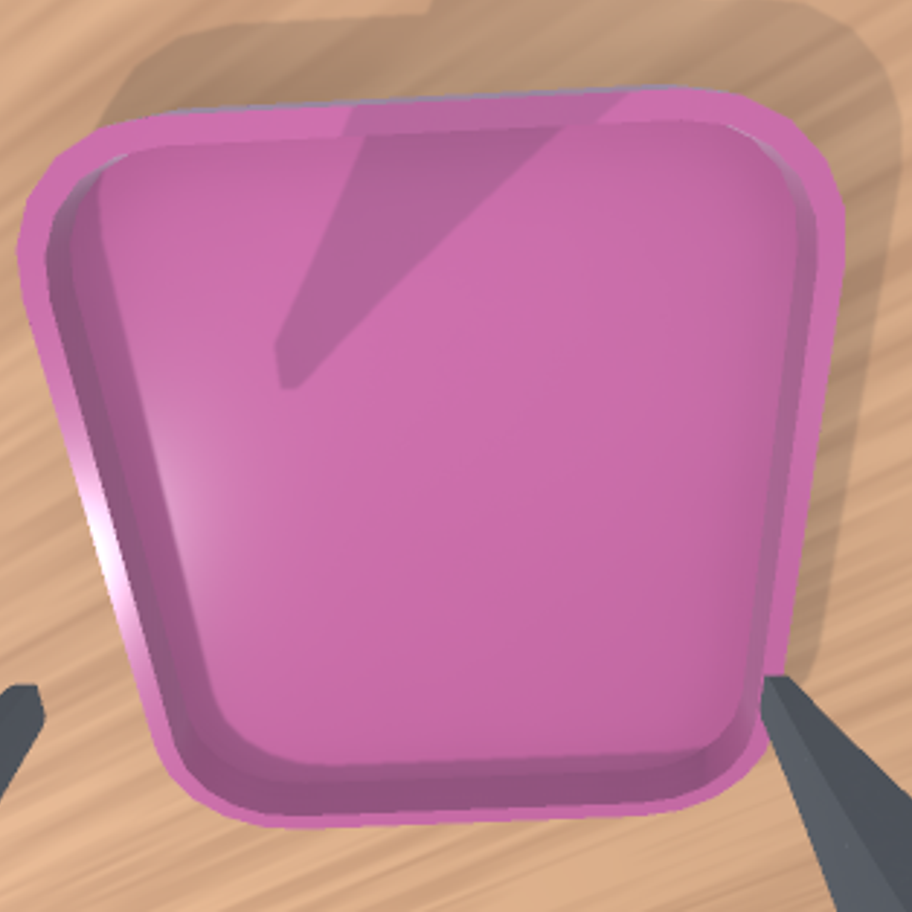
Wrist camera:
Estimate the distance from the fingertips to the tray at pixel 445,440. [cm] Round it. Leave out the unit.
4
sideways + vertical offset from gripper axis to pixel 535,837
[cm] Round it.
right by 2, down by 8
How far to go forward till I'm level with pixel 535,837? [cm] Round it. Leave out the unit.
4
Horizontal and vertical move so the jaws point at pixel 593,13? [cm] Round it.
right by 3, up by 8
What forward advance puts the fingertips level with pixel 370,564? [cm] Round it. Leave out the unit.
3
